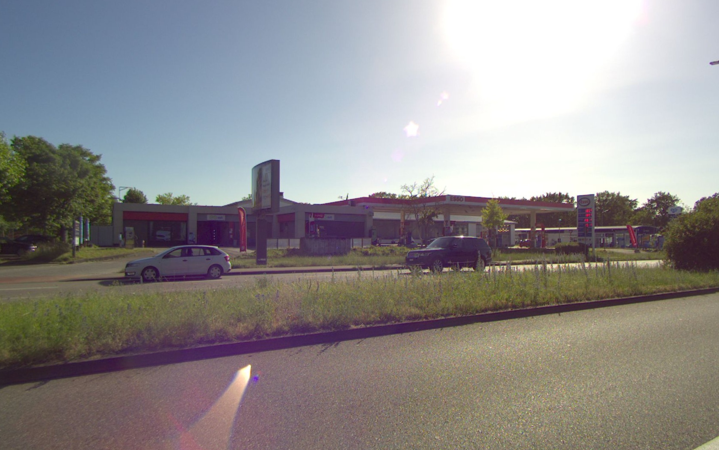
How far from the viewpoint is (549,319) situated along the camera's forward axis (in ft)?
23.8

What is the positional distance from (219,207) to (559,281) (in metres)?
42.2

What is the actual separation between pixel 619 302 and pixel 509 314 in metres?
3.34

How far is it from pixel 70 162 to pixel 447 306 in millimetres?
34141

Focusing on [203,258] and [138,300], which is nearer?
[138,300]

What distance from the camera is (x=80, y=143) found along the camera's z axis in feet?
137

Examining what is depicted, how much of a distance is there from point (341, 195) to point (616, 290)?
143 feet

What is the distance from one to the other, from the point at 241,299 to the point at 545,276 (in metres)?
7.76

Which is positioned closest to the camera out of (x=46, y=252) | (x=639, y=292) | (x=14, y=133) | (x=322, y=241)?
(x=639, y=292)

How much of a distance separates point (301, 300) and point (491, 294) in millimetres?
3739

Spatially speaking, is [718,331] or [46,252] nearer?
[718,331]

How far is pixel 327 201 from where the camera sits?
1809 inches

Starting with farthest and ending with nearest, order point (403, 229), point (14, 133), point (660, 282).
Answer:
point (403, 229) → point (14, 133) → point (660, 282)

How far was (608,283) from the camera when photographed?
10.3 m

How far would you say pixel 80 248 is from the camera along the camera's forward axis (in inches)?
1044

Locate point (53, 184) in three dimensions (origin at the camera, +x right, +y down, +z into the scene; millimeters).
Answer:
(-20222, -2570, 27189)

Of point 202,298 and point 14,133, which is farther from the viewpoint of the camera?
point 14,133

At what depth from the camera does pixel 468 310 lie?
24.1ft

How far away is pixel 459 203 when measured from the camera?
185 ft

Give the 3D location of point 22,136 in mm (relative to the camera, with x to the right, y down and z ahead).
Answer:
(-32554, -8242, 39778)

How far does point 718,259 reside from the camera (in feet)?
51.6

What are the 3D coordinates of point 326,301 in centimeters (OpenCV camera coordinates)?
(-53, 116, 667)

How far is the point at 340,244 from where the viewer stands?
3549 cm
